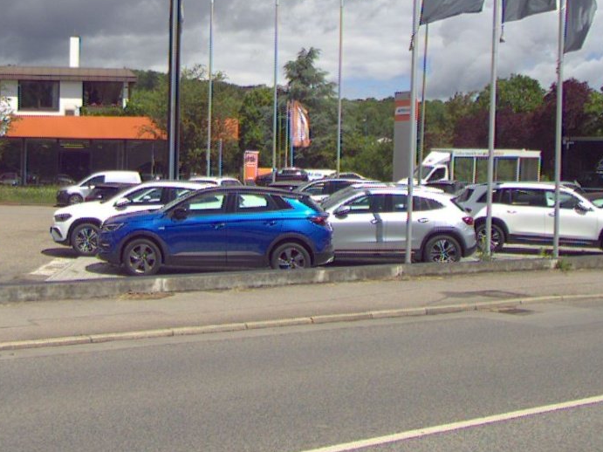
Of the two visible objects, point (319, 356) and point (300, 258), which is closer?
point (319, 356)

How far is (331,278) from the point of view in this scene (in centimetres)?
1344

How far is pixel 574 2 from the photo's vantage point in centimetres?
2108

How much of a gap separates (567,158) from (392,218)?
22784mm

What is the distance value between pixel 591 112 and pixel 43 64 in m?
46.1

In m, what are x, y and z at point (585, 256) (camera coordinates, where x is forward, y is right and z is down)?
(18.90, 5.54, 0.56)

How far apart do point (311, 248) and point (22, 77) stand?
40.6 meters

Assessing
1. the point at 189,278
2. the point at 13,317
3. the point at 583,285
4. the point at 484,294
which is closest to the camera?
the point at 13,317

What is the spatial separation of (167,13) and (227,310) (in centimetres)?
1270

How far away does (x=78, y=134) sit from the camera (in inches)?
1935

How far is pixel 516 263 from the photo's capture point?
55.5 feet

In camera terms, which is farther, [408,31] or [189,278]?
[408,31]

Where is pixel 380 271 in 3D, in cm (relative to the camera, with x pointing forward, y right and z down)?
(1465, 121, 70)

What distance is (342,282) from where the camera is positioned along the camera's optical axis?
13080mm

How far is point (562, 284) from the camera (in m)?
14.5

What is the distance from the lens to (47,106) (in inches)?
1910

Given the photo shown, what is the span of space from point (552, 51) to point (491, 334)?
12.6 meters

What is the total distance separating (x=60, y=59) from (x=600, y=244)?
120 ft

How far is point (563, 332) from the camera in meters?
9.92

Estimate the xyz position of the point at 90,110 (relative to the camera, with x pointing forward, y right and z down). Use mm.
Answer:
(47768, -12050, -6370)

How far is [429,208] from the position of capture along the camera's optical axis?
18.1 meters

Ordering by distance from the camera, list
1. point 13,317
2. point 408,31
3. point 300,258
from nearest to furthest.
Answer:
1. point 13,317
2. point 300,258
3. point 408,31
